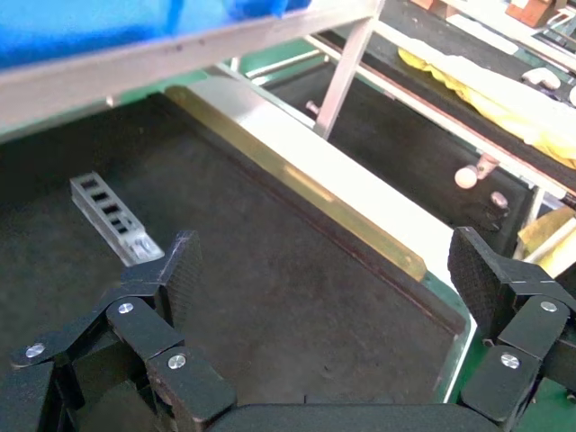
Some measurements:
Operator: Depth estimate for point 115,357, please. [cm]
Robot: 10.3
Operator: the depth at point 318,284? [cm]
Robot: 43.1
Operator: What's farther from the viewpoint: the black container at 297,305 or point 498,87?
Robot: point 498,87
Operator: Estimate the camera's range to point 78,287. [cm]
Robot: 34.8
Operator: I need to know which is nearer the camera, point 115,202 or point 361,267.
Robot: point 115,202
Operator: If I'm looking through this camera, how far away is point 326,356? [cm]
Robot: 38.1
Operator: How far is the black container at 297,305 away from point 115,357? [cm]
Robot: 31.3
